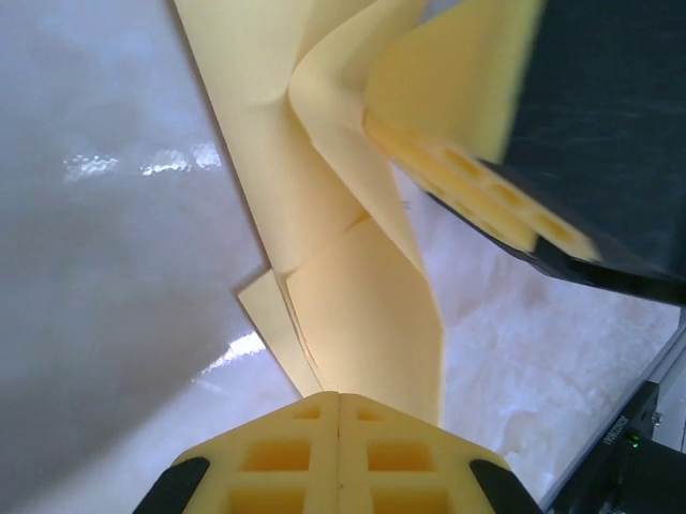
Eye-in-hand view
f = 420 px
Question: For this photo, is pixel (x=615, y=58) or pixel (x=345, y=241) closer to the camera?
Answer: Pixel (x=615, y=58).

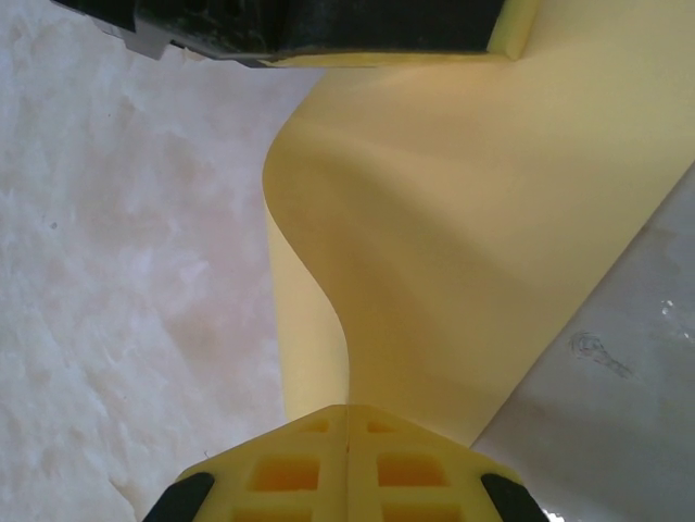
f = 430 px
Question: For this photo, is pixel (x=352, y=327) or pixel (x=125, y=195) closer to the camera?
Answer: Pixel (x=352, y=327).

